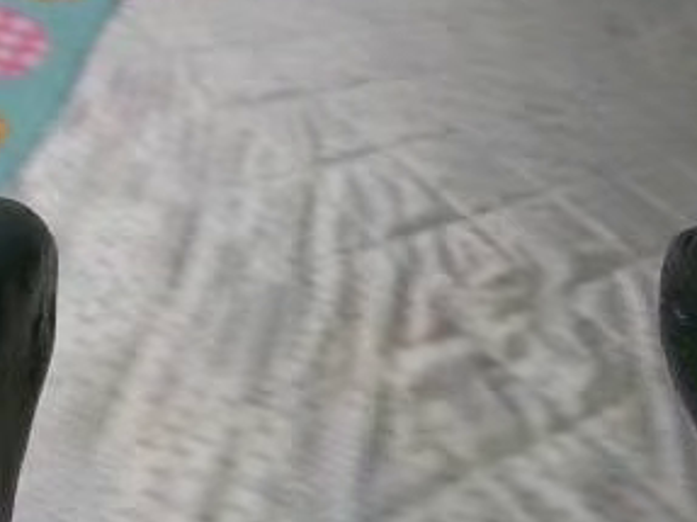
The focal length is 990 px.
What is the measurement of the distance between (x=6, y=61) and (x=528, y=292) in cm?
43.5

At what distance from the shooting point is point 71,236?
0.617 m

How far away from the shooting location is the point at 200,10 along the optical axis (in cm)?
90.2

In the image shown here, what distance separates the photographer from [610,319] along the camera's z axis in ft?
2.308

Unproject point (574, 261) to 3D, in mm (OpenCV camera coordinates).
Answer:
(168, -1, 745)

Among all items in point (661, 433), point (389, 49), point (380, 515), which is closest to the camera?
point (380, 515)

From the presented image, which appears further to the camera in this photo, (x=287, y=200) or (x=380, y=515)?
(x=287, y=200)

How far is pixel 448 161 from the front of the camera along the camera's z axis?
0.809 meters

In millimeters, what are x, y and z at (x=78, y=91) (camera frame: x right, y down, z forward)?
(-209, -132, 747)

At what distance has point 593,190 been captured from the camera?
83.7 cm

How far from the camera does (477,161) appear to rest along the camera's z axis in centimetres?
82.2

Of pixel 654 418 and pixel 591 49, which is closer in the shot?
pixel 654 418

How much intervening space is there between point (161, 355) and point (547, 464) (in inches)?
9.02

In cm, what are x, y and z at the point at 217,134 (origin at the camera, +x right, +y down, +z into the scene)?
(-10.2, -9.8, 75.2)

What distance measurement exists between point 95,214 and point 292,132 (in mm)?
198

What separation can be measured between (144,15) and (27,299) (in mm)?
823

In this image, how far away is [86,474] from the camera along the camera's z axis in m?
0.488

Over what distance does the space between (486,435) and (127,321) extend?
8.64 inches

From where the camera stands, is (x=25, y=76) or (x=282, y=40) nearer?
(x=25, y=76)

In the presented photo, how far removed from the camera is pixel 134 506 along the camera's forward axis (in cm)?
48.2

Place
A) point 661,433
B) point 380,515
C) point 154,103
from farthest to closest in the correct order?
point 154,103 → point 661,433 → point 380,515

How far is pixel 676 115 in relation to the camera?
0.997 meters

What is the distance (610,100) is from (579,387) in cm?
43.6
